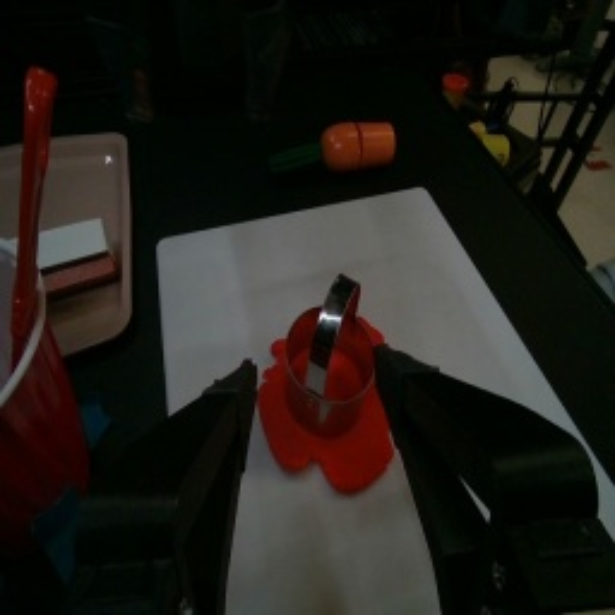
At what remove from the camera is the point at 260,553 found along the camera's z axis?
0.685 ft

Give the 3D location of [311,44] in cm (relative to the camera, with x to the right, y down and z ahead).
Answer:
(0.4, -27.0, 50.6)

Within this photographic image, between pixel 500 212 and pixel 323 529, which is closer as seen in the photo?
pixel 323 529

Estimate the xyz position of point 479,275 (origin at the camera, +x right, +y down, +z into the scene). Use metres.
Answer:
(0.151, -0.023, 0.330)

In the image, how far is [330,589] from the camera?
202mm

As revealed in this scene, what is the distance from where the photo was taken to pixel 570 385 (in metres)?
0.283

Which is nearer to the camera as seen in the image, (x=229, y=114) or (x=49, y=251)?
(x=49, y=251)

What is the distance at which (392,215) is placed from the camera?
36.2 centimetres

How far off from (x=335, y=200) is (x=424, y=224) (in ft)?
0.285

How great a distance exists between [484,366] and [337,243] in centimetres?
14.1

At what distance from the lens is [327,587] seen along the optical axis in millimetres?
203

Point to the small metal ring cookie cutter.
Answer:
(335, 361)

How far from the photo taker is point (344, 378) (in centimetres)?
25.6

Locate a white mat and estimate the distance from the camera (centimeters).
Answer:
(479, 313), 30.8 centimeters

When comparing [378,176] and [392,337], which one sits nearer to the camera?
[392,337]

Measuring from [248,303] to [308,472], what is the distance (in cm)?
11.1

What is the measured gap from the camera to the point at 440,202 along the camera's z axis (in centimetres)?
38.1

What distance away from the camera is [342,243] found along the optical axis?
33.7 centimetres

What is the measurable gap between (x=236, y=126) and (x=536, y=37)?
45.5cm
